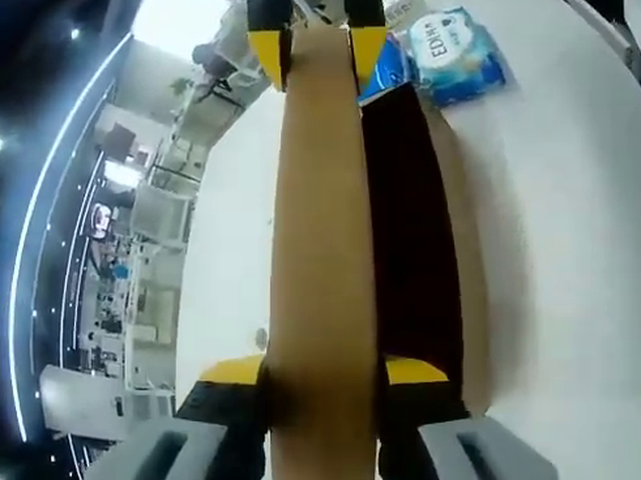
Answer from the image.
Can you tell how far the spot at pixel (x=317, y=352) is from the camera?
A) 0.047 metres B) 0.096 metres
B)

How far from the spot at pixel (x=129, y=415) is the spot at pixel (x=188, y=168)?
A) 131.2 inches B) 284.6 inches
A)

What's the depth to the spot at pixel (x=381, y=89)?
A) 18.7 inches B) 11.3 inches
B)

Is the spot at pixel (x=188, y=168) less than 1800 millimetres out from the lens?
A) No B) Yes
A)

